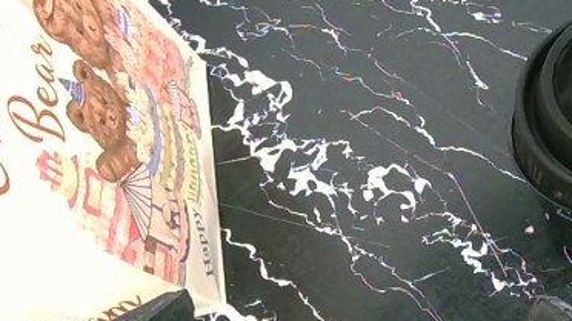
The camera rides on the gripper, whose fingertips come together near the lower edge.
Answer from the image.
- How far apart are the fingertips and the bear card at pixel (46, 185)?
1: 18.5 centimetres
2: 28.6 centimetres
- 1
